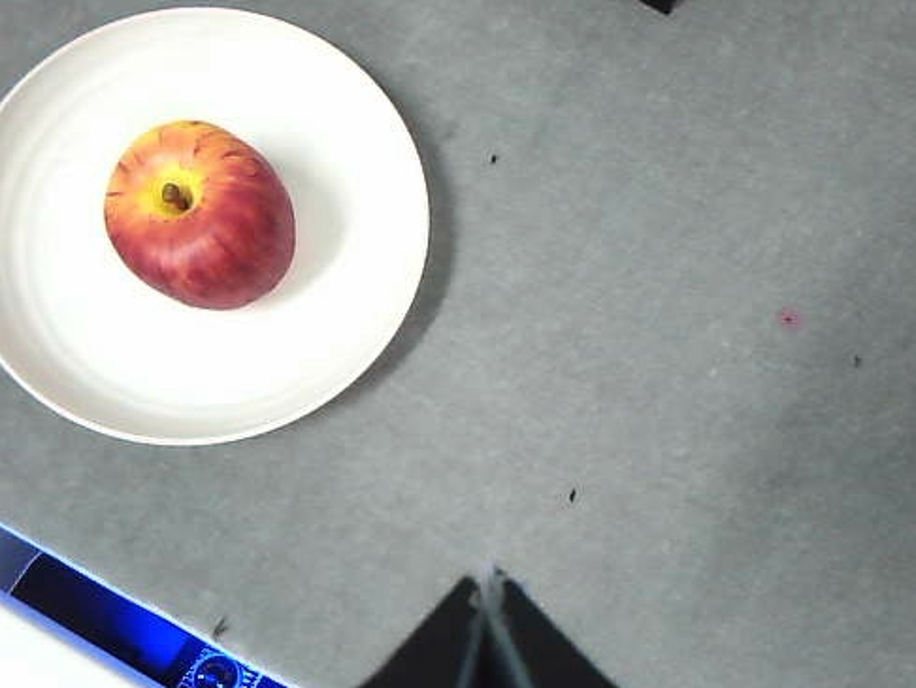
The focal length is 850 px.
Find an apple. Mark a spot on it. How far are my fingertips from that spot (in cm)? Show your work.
Where the fingertips would meet: pixel (495, 594), depth ≈ 13.4 cm
Apple: pixel (202, 213), depth ≈ 32.3 cm
Ahead = object depth - fingertip depth = 32.3 - 13.4 = 18.9 cm
Right of the fingertips ≈ -11.1 cm
Down from the fingertips ≈ -10.8 cm
Total distance = sqrt(ahead^2 + right^2 + down^2) = sqrt(18.9^2 + (-11.1)^2 + (-10.8)^2) = 24.4 cm
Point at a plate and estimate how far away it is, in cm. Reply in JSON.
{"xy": [328, 302], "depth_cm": 38.5}
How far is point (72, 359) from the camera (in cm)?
36.8
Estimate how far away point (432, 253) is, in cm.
39.6
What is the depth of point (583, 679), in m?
0.096
